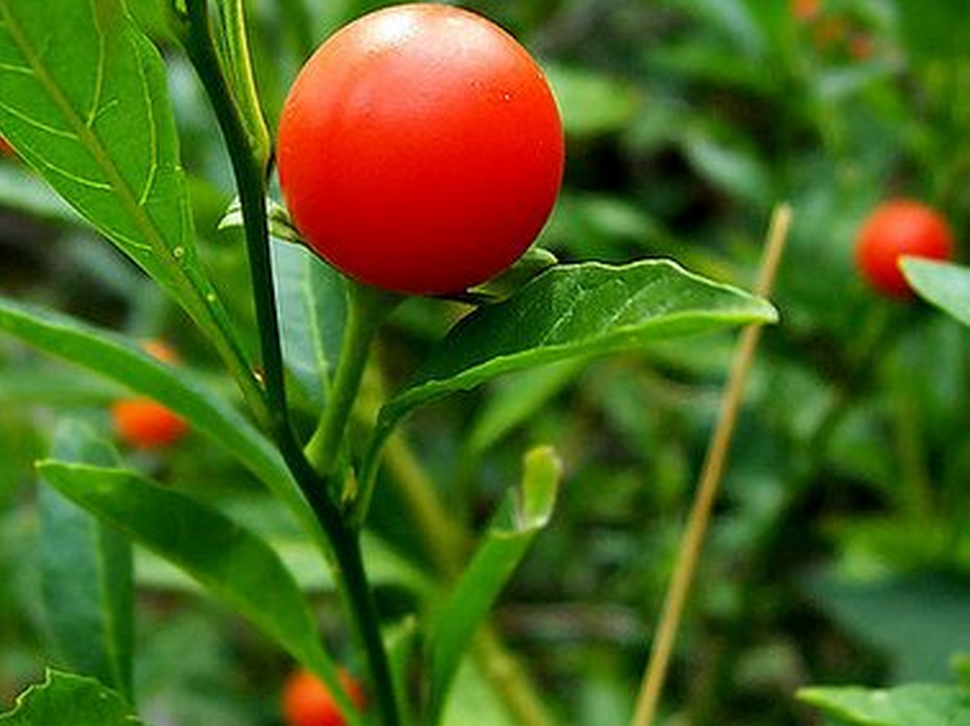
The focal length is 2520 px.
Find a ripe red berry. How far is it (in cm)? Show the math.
Pixel: (419, 150)
Opposite edges: (401, 291), (440, 6)
Apparent span = √((440 − 401)² + (291 − 6)²) = 288 px
Real span ≈ 1.5 cm
Depth = focal length × real span ÷ apparent span = 2520 × 1.5 ÷ 288 = 13.1 cm
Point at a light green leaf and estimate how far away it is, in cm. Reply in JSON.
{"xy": [37, 44], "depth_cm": 12.7}
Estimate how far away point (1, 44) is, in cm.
12.7
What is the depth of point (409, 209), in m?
0.132
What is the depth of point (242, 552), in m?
0.158
